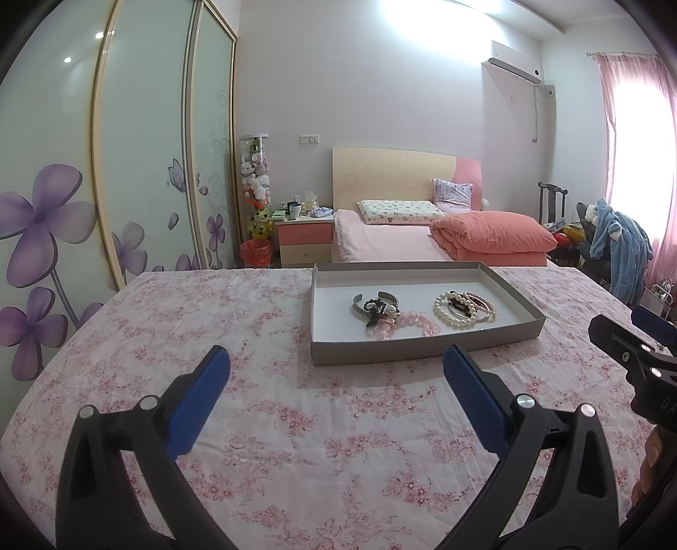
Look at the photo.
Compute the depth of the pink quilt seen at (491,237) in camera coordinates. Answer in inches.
Estimated at 46.5 in.
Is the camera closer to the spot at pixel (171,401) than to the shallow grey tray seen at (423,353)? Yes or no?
yes
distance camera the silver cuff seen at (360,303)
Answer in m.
The depth is 0.392 m.
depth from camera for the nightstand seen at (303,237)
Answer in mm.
It's about 2072 mm away.
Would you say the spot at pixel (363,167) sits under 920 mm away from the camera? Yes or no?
no
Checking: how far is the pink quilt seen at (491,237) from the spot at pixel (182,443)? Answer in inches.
Around 56.4 in.
